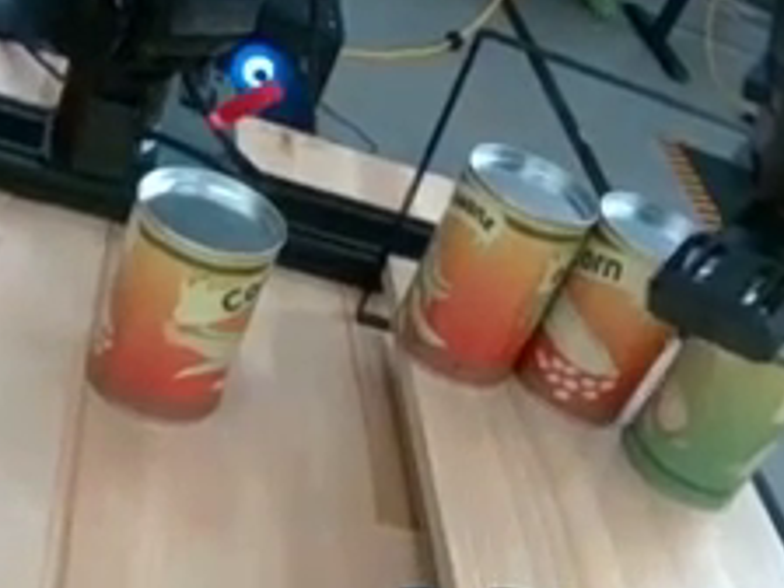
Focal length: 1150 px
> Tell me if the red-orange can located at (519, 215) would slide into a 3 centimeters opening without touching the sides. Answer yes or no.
No.
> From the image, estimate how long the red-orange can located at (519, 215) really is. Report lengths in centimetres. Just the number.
11.2
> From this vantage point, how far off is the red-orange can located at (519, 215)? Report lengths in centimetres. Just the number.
51.8
